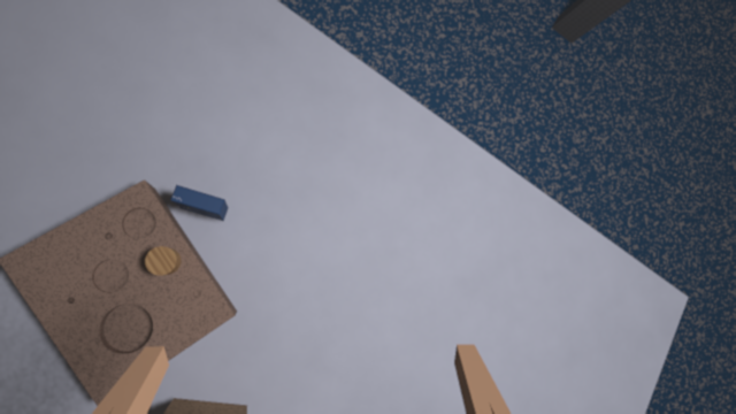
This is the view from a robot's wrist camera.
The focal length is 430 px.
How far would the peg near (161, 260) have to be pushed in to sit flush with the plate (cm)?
2.3 centimeters
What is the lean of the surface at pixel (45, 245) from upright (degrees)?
90°
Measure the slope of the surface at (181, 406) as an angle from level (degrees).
90°
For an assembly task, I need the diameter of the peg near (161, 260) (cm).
2.4 centimeters
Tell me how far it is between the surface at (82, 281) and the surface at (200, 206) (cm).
11.3 centimeters
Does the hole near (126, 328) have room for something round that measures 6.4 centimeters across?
No
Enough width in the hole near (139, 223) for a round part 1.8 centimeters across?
Yes
